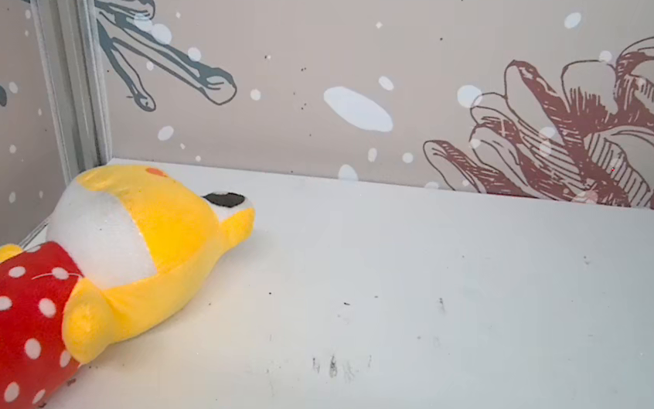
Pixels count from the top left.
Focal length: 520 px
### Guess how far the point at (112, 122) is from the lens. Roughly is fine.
Estimated at 20 in.

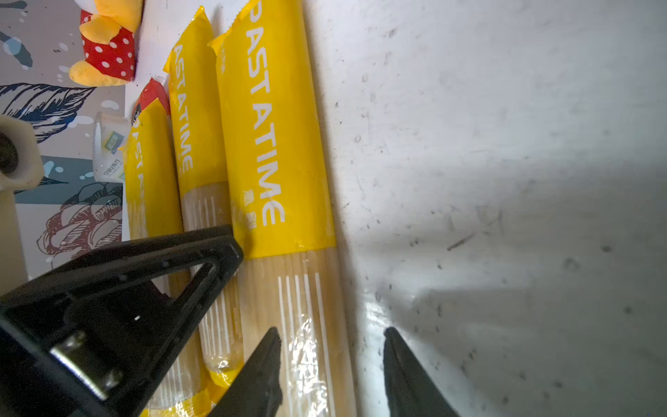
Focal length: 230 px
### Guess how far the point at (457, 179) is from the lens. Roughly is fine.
Estimated at 4 in.

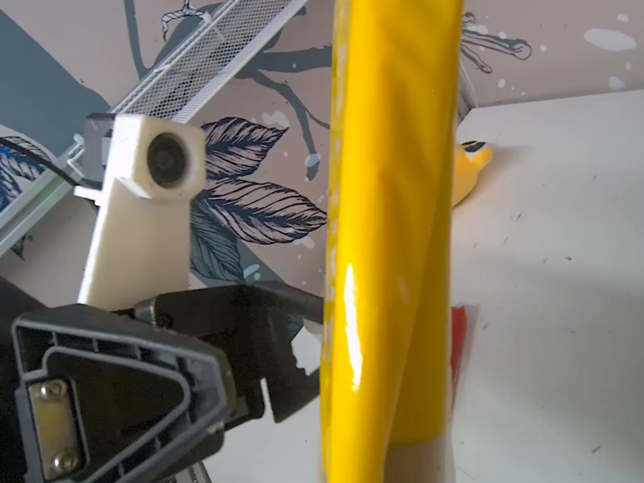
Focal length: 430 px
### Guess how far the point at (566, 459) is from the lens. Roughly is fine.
Estimated at 13 in.

